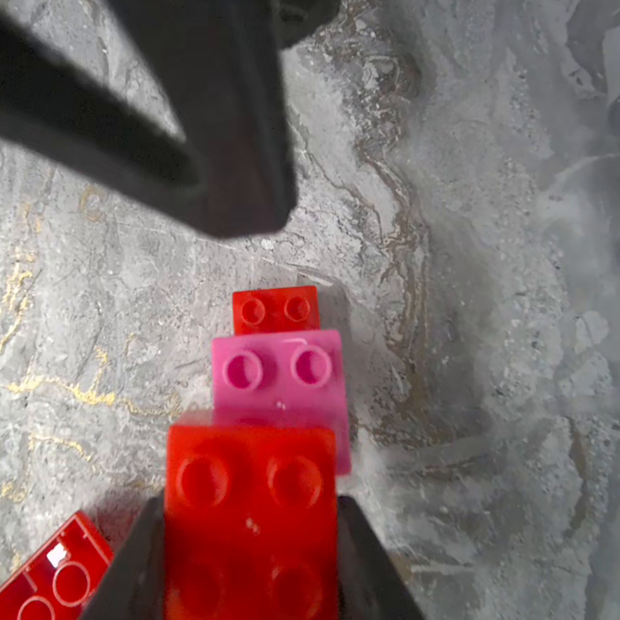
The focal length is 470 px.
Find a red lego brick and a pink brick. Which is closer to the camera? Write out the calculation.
Red lego brick: at (25, 618), depth: about 16.0 cm
Pink brick: at (277, 373), depth: about 10.6 cm
Depths: 10.6 < 16.0
Closer to the camera: pink brick
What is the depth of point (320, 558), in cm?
8.2
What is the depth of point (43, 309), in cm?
19.7
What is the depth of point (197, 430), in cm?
8.8
